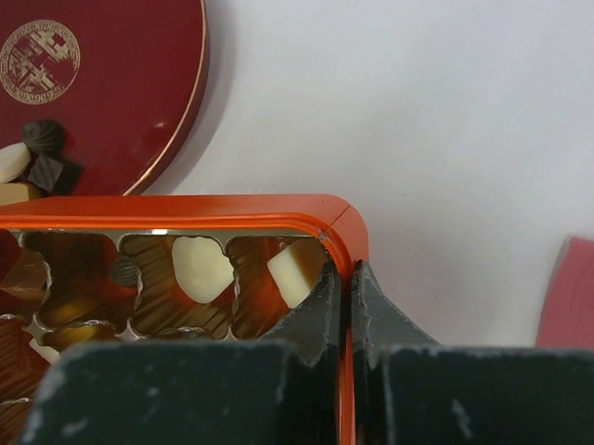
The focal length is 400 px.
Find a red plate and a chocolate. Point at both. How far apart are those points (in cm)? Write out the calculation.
Red plate: at (86, 64), depth ≈ 31.5 cm
Chocolate: at (43, 134), depth ≈ 29.7 cm
Offset in the image plane ≈ 6.3 cm
Depth offset = 31.5 - 29.7 = 1.8 cm
Distance = sqrt(offset in the image plane^2 + depth offset^2) = sqrt(6.3^2 + 1.8^2) = 6.6 cm
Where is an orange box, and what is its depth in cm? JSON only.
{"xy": [316, 215], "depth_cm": 13.4}
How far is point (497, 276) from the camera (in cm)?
27.6
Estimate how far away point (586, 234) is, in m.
0.273
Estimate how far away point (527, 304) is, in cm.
27.3
